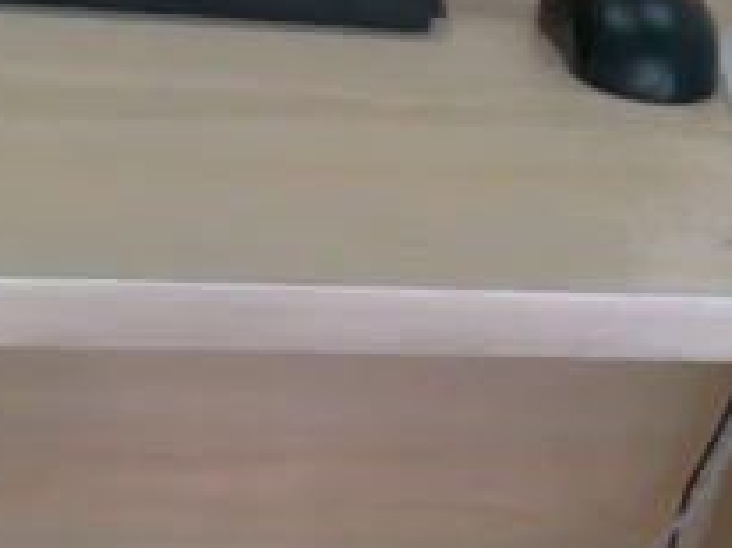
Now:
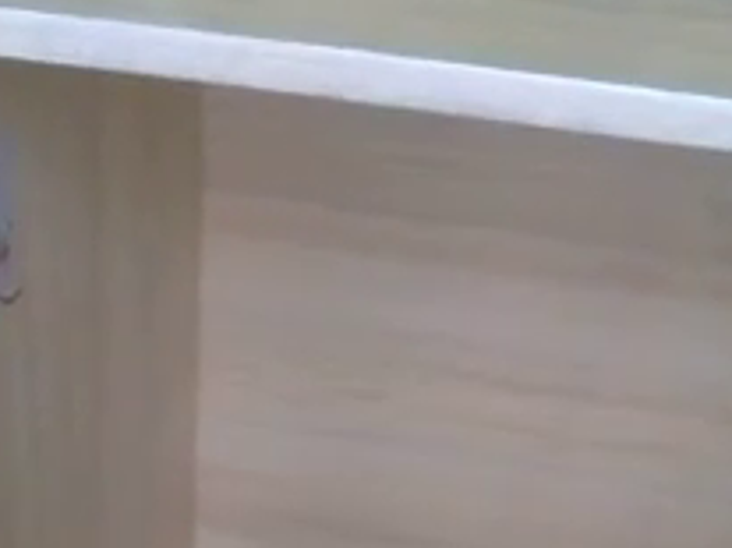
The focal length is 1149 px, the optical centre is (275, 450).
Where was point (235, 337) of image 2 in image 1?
out of view
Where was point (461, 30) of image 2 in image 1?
out of view
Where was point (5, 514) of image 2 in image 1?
out of view
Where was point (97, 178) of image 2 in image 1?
out of view
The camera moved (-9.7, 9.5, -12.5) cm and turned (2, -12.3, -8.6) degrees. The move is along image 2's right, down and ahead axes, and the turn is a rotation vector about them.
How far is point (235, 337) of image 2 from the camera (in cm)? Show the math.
Same point in image 1: out of view, so can't triangulate
Estimated depth ≈ 99.7 cm
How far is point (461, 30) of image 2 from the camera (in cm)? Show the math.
Same point in image 1: out of view, so can't triangulate
Estimated depth ≈ 42.8 cm
